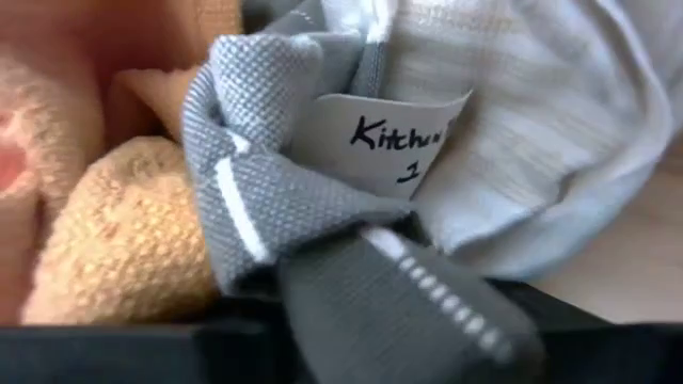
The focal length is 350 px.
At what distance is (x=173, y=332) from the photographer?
0.035 meters

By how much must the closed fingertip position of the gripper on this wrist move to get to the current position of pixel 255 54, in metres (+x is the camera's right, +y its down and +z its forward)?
(-0.028, -0.047, -0.038)

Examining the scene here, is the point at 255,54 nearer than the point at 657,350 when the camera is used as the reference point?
No

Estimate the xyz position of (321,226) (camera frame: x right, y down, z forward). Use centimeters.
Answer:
(-0.3, 0.6, 6.2)

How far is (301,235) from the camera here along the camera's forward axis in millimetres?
61

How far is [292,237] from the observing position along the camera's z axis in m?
0.061

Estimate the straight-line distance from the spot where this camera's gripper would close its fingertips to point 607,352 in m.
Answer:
0.068

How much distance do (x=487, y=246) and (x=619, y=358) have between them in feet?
0.218

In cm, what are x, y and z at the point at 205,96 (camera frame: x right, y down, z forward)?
(-2.9, -2.1, 7.5)

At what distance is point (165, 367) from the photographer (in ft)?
0.116

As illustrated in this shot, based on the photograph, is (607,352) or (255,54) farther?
(255,54)

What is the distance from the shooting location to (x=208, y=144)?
0.073 m

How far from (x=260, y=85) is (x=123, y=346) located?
54 millimetres

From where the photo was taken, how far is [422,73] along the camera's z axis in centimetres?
10.9

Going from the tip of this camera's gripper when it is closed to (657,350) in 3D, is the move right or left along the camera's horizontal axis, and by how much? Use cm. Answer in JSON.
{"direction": "right", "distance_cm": 2.5}

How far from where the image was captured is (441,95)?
0.109 meters

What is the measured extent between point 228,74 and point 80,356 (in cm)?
5.6

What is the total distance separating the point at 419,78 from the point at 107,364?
104 millimetres

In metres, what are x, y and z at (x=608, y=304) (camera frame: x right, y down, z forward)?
(0.076, 0.032, 0.097)

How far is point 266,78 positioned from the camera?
0.238ft

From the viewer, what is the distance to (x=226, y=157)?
0.236ft

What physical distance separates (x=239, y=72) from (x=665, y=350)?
79mm
